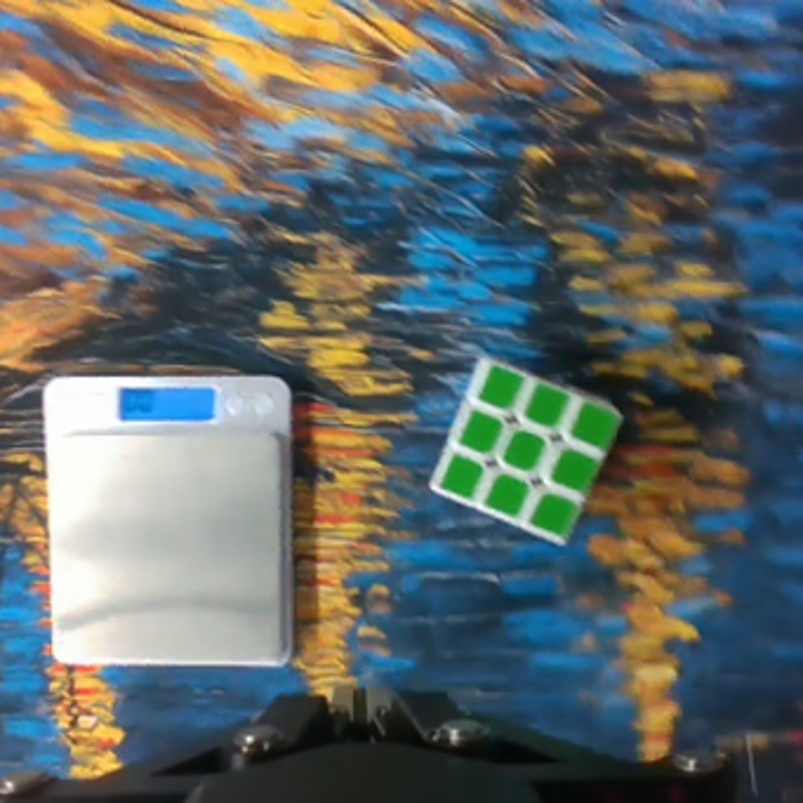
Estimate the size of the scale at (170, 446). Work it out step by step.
Physical size ≈ 12.3 cm
Edges: (168, 377), (168, 662)
Size in the image = 662 − 377 = 285 px
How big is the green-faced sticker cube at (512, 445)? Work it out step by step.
Physical size ≈ 5.7 cm
Edges: (456, 423), (594, 477)
Size in the image = √((594 − 456)² + (477 − 423)²) = 148 px
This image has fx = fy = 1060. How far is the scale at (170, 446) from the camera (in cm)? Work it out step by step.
Depth = focal length × physical size ÷ size in the image = 1060 × 12.3 ÷ 285 = 45.7 cm
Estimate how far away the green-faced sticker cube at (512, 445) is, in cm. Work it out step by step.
Depth = focal length × physical size ÷ size in the image = 1060 × 5.7 ÷ 148 = 40.8 cm
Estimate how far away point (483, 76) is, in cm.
43.0
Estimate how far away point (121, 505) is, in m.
0.45
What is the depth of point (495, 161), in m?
0.43
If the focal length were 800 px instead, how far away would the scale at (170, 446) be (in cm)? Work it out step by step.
Depth = focal length × physical size ÷ size in the image = 800 × 12.3 ÷ 285 = 34.5 cm
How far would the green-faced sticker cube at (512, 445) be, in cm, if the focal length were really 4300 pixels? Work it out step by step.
Depth = focal length × physical size ÷ size in the image = 4300 × 5.7 ÷ 148 = 165.6 cm
